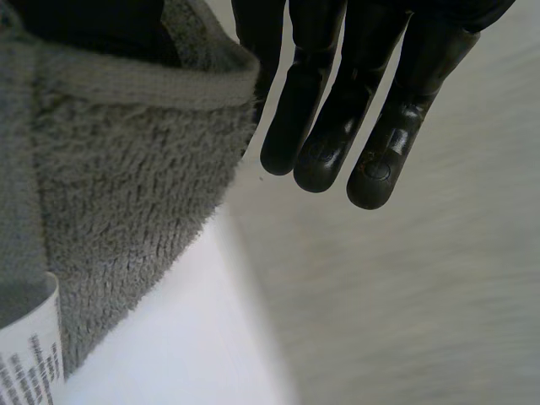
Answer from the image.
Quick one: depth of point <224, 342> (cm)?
~47.9 cm

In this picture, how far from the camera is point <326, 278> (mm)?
~551 mm

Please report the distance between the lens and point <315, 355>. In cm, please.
~56.7 cm

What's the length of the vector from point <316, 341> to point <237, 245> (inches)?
~8.4 in

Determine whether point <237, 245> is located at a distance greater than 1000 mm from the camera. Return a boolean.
false

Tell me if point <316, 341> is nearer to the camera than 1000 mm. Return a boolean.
true

